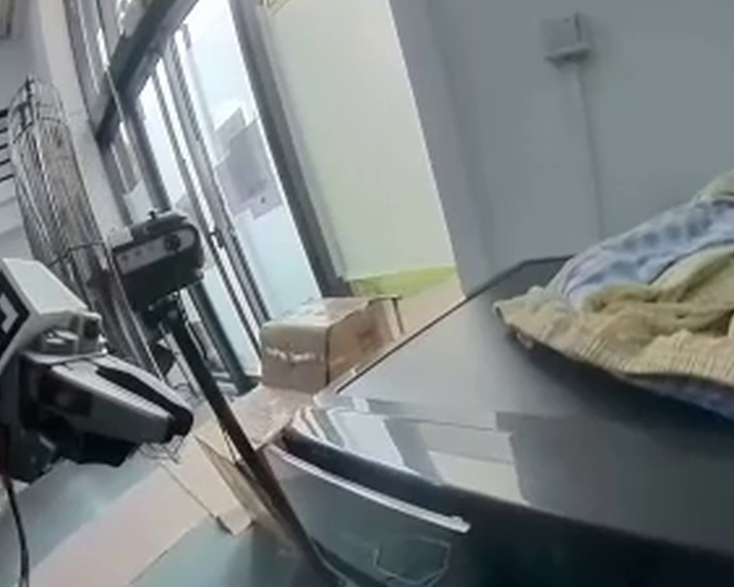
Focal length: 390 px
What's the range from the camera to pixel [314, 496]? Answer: 26.1 cm
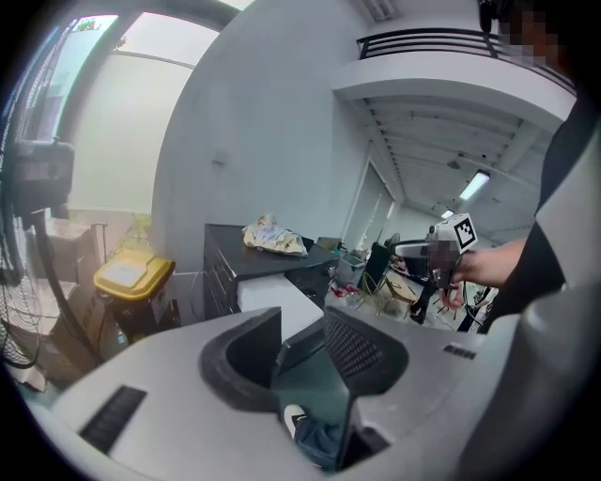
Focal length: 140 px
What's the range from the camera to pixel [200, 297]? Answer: 82.9 cm
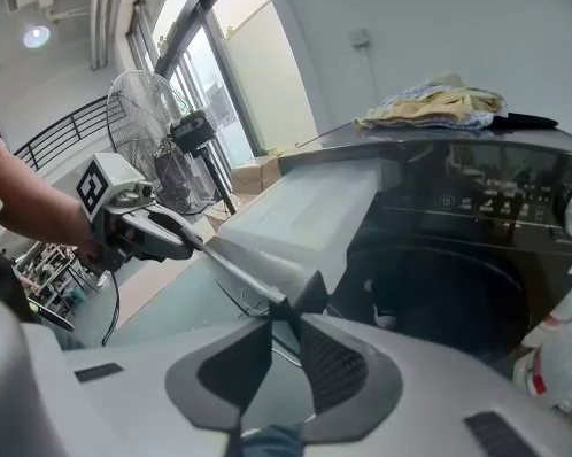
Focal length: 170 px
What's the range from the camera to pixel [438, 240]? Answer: 20.1 cm
